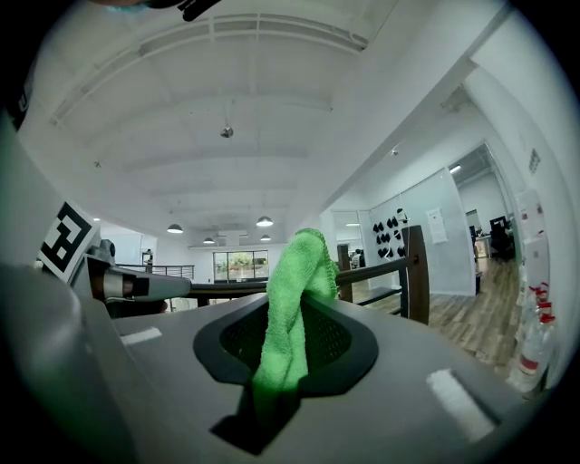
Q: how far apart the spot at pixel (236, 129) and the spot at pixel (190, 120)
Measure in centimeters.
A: Around 94 cm
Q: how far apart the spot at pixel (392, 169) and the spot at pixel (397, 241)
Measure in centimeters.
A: Around 182 cm
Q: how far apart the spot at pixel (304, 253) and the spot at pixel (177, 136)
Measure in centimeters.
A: Around 375 cm
